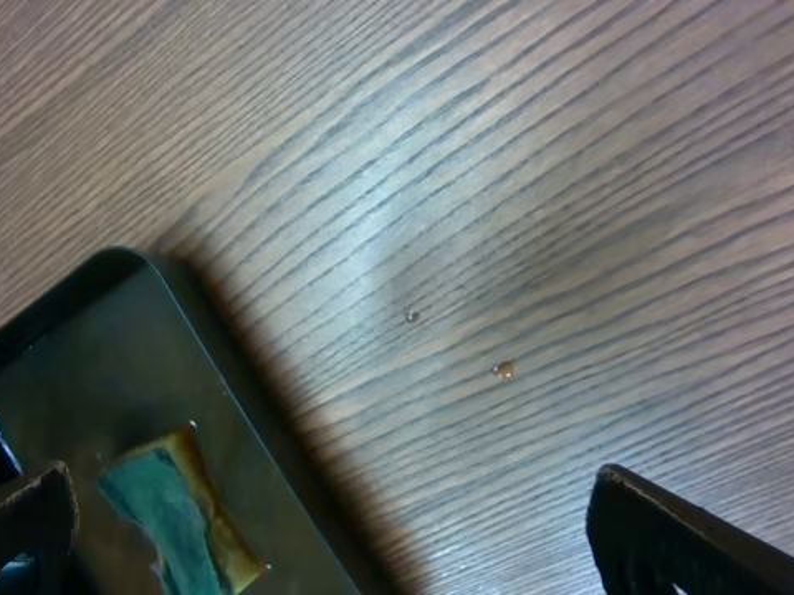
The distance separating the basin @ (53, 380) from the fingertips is 0.27 metres.
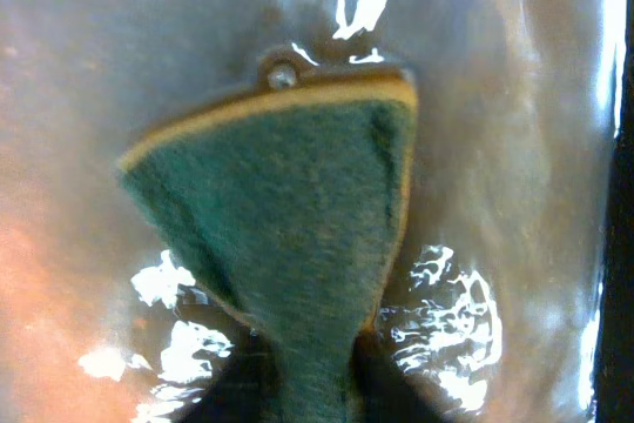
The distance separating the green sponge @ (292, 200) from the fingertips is 0.04 metres.
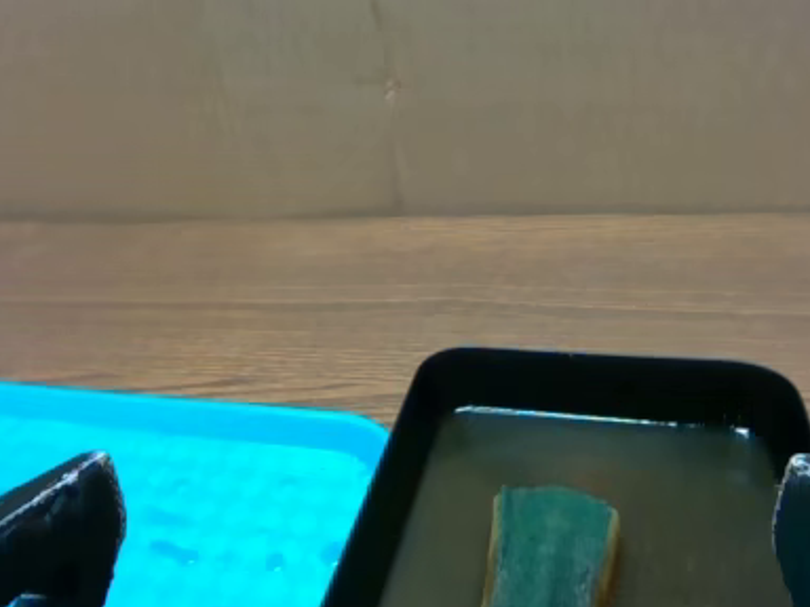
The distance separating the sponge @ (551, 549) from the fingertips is 0.19 metres.
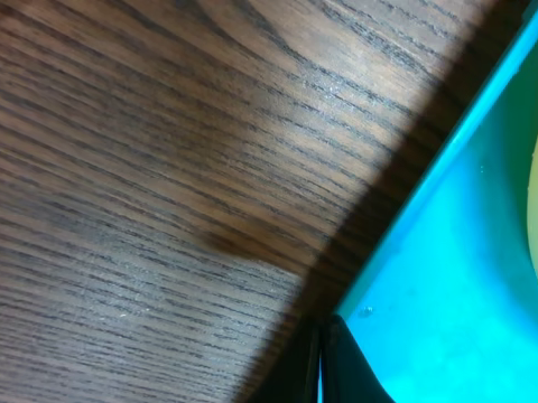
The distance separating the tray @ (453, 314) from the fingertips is 0.05 metres.
